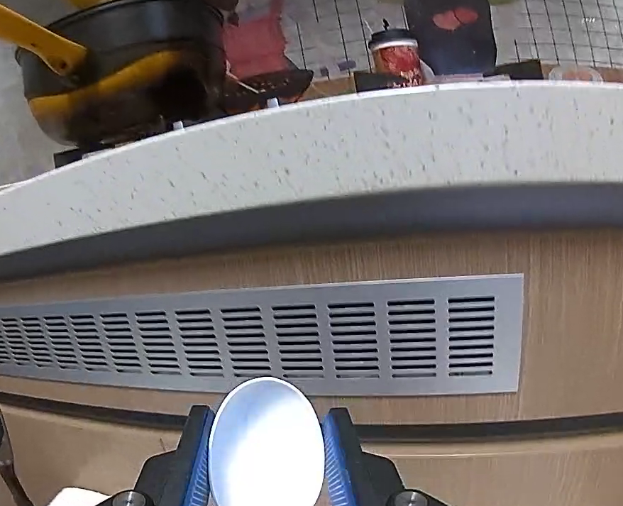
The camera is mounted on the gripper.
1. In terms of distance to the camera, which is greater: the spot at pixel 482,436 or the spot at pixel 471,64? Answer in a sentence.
It would be the spot at pixel 471,64.
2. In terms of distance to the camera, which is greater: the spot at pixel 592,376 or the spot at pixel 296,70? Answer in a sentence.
It would be the spot at pixel 296,70.
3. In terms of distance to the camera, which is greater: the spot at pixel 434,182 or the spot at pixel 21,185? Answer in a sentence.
It would be the spot at pixel 21,185.
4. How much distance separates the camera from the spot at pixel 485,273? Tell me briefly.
Maybe 242 millimetres.
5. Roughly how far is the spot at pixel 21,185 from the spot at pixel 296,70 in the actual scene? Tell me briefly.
roughly 608 millimetres
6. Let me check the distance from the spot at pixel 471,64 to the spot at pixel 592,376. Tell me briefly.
Best guess: 631 millimetres.
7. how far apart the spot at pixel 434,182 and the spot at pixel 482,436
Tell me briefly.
Straight line: 185 millimetres.
